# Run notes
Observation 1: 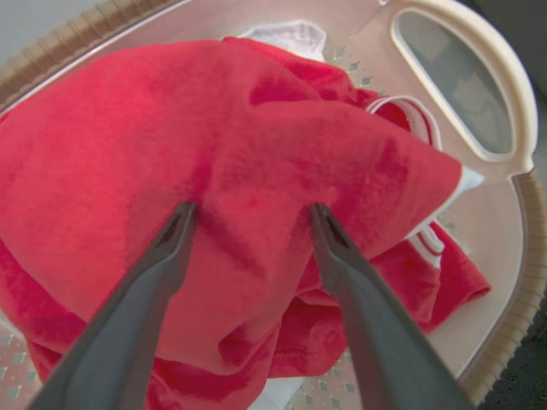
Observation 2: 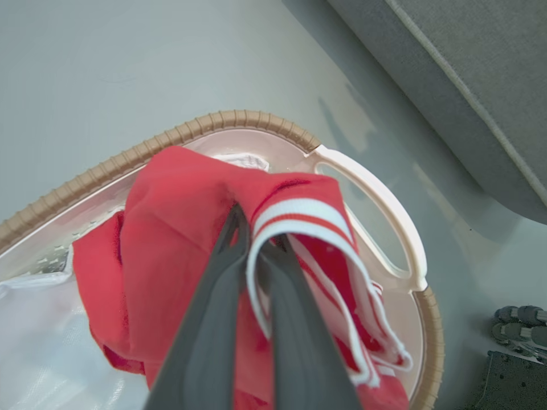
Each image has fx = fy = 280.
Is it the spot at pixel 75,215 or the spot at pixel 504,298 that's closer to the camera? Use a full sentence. Between the spot at pixel 504,298 and the spot at pixel 75,215, the nearer to the camera turns out to be the spot at pixel 75,215.
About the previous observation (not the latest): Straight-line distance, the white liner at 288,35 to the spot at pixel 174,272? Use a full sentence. The white liner at 288,35 and the spot at pixel 174,272 are 163 mm apart.
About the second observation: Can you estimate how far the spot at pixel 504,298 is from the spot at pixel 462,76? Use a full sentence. Measured point to point, the spot at pixel 462,76 and the spot at pixel 504,298 are 331 mm apart.
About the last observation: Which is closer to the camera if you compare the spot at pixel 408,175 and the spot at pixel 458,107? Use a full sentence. Measured from the camera, the closer of the spot at pixel 408,175 and the spot at pixel 458,107 is the spot at pixel 458,107.
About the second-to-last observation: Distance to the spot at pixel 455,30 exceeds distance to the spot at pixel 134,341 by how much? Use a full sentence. The extra depth of the spot at pixel 455,30 over the spot at pixel 134,341 is 76 mm.
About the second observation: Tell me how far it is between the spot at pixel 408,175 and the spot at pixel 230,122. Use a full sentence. The distance of the spot at pixel 408,175 from the spot at pixel 230,122 is about 324 mm.
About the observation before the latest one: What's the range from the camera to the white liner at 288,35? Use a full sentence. The z-distance from the camera to the white liner at 288,35 is 173 mm.
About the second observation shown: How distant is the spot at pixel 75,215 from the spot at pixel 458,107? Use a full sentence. The distance of the spot at pixel 458,107 from the spot at pixel 75,215 is about 376 mm.
